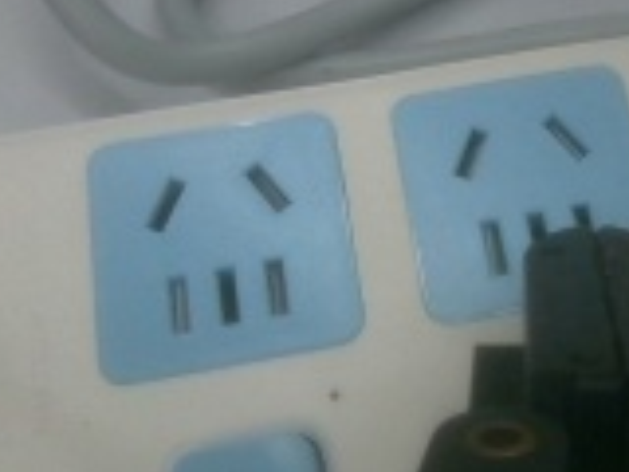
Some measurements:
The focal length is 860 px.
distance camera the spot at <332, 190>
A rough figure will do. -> Around 12 cm.
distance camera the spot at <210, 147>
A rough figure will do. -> Around 13 cm.
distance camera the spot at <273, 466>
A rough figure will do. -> Around 11 cm.
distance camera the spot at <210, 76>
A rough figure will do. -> Around 15 cm.
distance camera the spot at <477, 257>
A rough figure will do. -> Around 11 cm.
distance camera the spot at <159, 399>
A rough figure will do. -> Around 11 cm.
